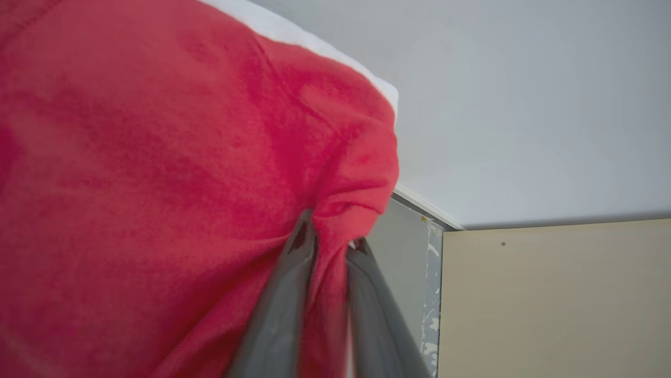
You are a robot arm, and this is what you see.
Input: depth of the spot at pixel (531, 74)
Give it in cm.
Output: 32
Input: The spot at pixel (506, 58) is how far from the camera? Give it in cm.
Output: 31
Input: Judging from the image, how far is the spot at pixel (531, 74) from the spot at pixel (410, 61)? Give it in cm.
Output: 15
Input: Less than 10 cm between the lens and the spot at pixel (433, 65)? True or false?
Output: False
